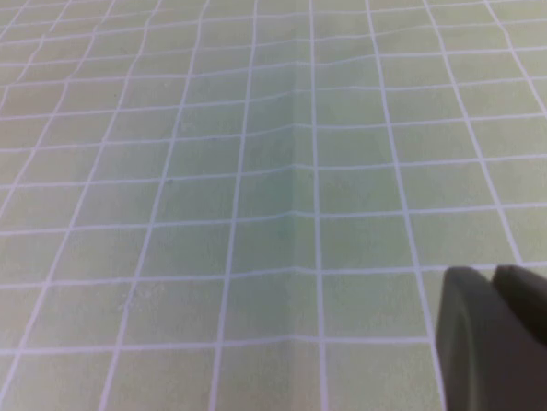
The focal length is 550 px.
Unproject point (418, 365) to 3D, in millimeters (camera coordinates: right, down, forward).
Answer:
(61, 68, 237)

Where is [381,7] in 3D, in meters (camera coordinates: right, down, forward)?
(0.091, -0.166, 0.473)

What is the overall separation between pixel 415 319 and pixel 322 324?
0.042 m

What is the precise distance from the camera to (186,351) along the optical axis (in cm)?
25.5

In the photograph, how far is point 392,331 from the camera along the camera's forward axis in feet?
0.821

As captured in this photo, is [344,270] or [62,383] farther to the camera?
[344,270]

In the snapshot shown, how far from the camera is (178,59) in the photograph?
0.450 metres

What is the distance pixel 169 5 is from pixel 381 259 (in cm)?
35.8

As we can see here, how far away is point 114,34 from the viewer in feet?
1.623

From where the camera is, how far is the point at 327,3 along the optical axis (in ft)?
1.605

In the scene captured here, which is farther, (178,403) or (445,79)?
(445,79)

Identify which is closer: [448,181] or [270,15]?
[448,181]

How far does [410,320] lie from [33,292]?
190 millimetres

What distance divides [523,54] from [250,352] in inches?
11.59

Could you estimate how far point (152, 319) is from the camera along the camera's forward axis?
270mm

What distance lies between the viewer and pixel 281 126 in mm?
370

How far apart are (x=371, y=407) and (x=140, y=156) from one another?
22.0cm

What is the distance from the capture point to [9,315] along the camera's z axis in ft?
0.923

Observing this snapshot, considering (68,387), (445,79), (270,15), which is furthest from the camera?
(270,15)

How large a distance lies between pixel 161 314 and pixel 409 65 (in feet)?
0.834

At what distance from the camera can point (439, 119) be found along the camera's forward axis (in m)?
0.356

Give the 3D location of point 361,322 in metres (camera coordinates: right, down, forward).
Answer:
(0.040, 0.054, 0.255)

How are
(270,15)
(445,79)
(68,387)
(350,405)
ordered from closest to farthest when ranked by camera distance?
(350,405) → (68,387) → (445,79) → (270,15)
